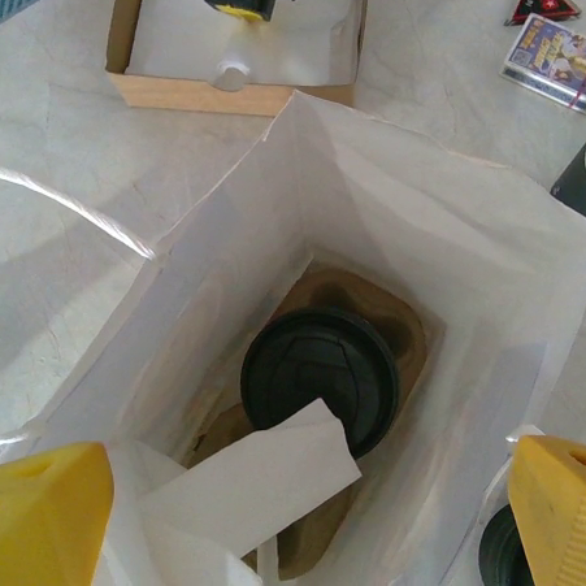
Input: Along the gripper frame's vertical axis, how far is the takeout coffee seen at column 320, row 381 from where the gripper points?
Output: 9.8 cm down
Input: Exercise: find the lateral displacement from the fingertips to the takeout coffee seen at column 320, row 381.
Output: 0.8 cm right
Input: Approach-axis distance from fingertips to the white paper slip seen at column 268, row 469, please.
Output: 10.5 cm
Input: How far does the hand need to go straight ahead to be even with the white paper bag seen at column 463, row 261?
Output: 14.4 cm
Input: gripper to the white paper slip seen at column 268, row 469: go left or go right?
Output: Left
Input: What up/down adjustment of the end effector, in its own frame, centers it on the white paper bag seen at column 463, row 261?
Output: 2.4 cm down
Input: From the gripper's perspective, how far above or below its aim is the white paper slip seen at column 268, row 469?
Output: 11.3 cm down
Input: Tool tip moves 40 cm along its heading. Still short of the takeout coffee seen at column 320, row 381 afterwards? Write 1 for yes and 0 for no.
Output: 0
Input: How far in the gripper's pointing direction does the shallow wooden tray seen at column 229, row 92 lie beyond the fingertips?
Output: 38.7 cm
